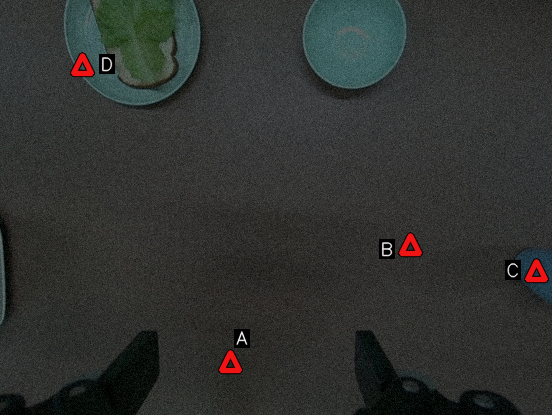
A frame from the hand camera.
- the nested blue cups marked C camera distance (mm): 481
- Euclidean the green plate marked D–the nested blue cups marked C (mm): 730
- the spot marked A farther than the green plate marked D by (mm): 107
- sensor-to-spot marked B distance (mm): 539
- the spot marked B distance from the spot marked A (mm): 374
